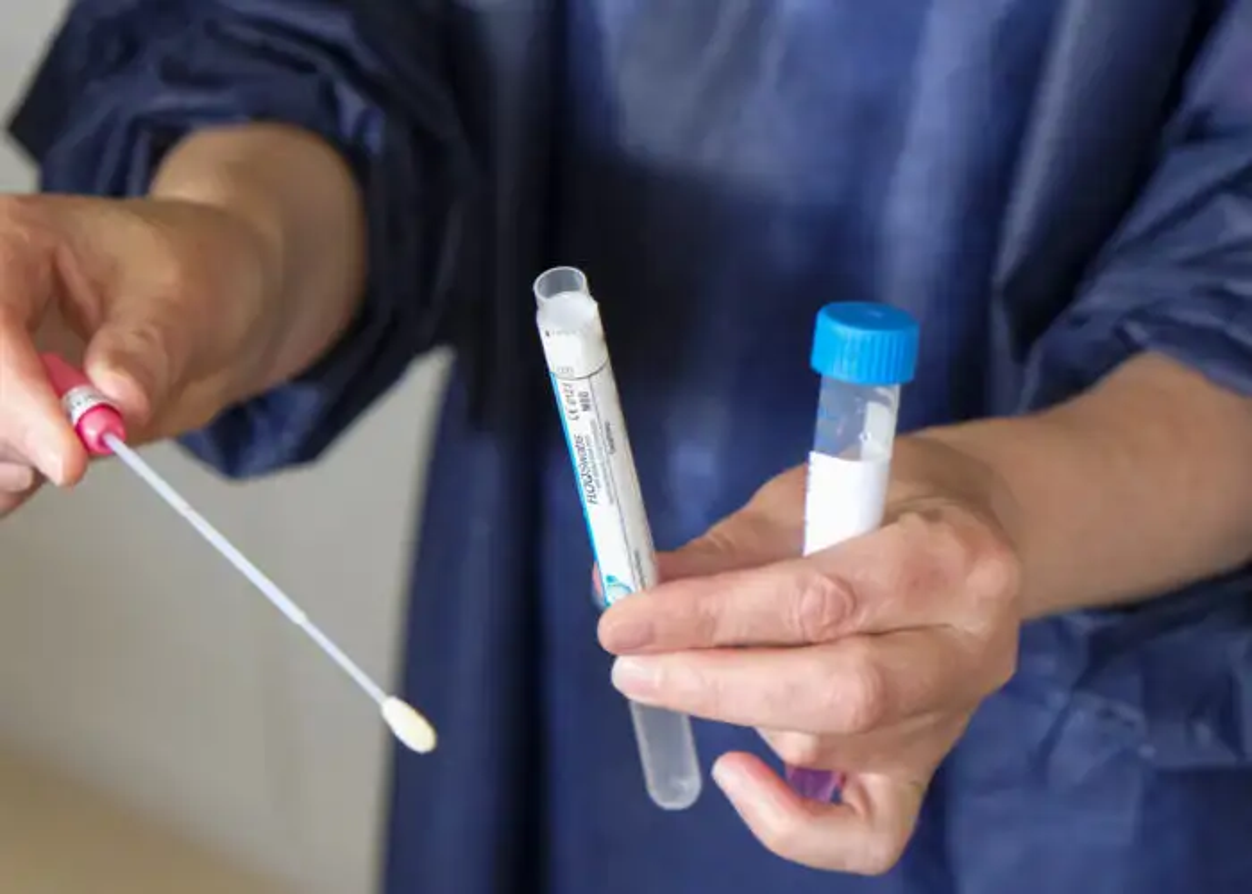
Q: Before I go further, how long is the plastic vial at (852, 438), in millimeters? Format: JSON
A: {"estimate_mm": 108}
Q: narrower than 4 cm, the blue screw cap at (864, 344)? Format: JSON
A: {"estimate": true}
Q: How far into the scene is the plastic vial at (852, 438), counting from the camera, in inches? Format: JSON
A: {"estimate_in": 18.8}
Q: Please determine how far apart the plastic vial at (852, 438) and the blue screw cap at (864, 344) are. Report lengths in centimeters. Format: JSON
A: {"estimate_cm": 3.8}
